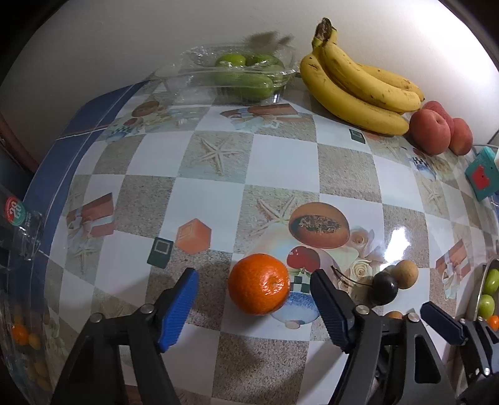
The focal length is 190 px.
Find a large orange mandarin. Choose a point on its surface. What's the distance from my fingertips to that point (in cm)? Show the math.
Where the fingertips would meet: pixel (252, 269), depth ~ 13.1 cm
Large orange mandarin: pixel (259, 279), depth ~ 10.5 cm
Ahead = object depth - fingertip depth = 10.5 - 13.1 = -2.6 cm
Right of the fingertips ~ 0.4 cm
Down from the fingertips ~ -0.1 cm
Straight-line distance = sqrt(ahead**2 + right**2 + down**2) = sqrt((-2.6)**2 + 0.4**2 + (-0.1)**2) = 2.6 cm
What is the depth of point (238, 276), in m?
0.108
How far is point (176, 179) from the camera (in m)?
0.171
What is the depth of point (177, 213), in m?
0.159
